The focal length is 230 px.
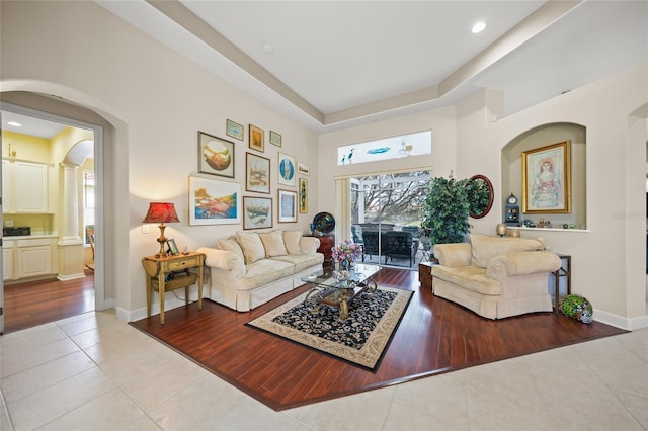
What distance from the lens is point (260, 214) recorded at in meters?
4.65

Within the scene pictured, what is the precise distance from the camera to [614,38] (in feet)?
9.96

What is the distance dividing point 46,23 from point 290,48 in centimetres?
263

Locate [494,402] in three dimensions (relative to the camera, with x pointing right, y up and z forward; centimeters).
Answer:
(120, -131, 159)

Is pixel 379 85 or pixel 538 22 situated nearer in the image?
pixel 538 22

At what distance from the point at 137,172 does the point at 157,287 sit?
1.48m

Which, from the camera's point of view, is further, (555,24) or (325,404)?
(555,24)

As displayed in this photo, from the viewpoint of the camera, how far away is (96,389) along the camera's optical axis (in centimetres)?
171

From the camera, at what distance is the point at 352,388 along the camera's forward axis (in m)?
1.71

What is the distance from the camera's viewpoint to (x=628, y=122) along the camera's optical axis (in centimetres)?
259

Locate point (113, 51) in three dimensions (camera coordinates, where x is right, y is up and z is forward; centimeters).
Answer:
(-243, 190, 261)

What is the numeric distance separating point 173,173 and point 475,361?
4160 mm

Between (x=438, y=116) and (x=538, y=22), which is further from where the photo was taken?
(x=438, y=116)

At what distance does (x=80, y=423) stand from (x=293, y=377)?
1353 millimetres

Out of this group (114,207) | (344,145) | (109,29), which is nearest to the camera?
(109,29)

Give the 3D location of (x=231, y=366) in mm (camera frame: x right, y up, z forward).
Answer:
(-809, -1322, 1975)

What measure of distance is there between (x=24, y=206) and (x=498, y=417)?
7.58 meters

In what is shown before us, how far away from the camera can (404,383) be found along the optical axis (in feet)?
5.76

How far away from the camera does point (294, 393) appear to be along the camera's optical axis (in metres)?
1.68

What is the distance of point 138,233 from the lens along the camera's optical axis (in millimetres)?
2871

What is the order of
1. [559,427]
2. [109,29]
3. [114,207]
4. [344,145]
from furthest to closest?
1. [344,145]
2. [114,207]
3. [109,29]
4. [559,427]

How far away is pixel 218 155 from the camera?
3.80 m

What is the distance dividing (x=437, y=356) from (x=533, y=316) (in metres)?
1.83
